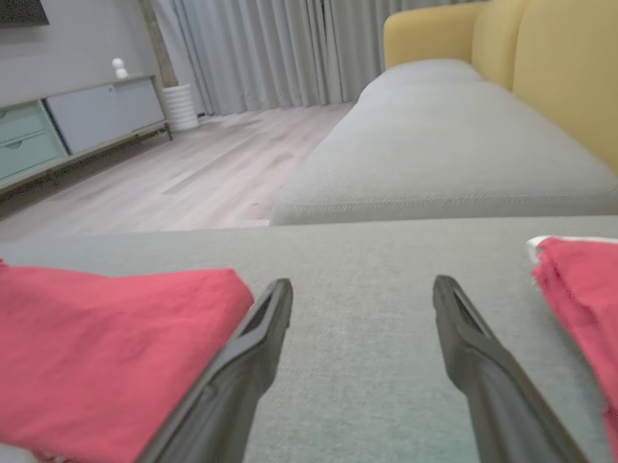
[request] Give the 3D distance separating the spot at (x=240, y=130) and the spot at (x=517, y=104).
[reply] ~247.8 cm
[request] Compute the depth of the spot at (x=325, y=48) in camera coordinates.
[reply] ~339.4 cm
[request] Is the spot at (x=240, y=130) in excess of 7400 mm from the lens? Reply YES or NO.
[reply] NO
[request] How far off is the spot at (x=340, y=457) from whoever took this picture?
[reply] ~14.7 cm
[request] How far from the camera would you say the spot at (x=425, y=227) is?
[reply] ~34.2 cm
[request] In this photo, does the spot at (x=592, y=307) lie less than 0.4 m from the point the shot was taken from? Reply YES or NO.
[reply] YES
